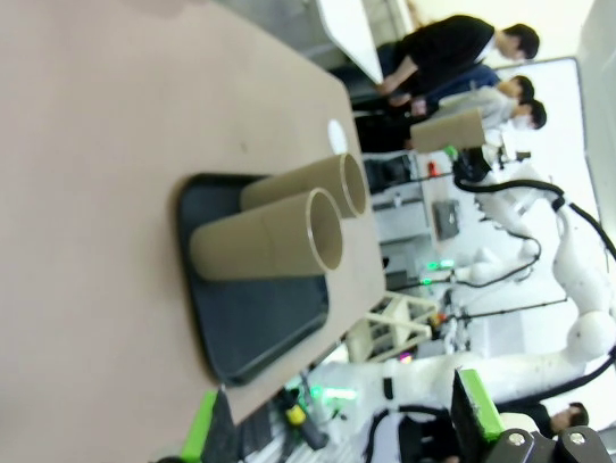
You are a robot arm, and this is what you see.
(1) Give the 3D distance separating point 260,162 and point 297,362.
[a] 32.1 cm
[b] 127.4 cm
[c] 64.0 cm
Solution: [a] 32.1 cm
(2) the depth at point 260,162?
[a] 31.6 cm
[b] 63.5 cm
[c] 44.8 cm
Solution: [b] 63.5 cm
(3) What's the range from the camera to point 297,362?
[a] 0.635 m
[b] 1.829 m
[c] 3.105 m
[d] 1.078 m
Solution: [a] 0.635 m
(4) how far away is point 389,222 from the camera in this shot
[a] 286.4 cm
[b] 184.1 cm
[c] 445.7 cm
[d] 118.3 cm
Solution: [a] 286.4 cm
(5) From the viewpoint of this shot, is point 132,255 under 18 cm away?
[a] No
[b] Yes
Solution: [a] No
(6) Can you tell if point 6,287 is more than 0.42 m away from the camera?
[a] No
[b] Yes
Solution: [a] No
